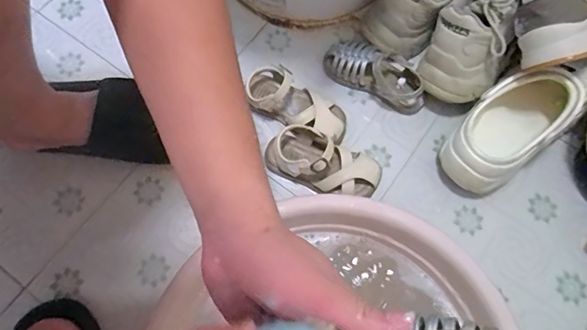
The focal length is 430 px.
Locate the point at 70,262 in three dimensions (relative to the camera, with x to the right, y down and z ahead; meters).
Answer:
(-0.286, 0.125, 0.555)

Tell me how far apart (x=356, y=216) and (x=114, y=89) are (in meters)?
0.361

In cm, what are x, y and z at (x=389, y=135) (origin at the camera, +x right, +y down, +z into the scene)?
(14.0, -4.3, 63.2)

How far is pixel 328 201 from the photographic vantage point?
1.434ft

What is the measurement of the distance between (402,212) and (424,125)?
240mm

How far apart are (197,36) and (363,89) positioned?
1.305 feet

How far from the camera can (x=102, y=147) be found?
0.562 m

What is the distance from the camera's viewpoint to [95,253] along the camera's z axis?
1.839 ft

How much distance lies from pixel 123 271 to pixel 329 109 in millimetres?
347

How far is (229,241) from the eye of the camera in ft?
0.905

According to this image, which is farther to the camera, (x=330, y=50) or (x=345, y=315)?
(x=330, y=50)

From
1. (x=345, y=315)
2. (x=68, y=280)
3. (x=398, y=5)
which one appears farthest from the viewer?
(x=398, y=5)

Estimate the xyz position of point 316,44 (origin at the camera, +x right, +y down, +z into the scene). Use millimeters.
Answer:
(36, -191, 684)

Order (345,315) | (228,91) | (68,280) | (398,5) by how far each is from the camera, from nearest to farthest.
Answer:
(345,315) → (228,91) → (68,280) → (398,5)

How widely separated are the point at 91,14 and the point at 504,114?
2.090ft

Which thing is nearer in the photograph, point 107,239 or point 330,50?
point 107,239

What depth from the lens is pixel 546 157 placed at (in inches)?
24.53

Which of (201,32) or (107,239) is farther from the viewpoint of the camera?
(107,239)

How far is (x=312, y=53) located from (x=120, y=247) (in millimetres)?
400

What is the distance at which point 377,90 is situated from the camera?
2.095 ft

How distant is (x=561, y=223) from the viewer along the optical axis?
595 millimetres

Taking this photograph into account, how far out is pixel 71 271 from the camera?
550 mm

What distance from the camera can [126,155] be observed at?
0.570 m
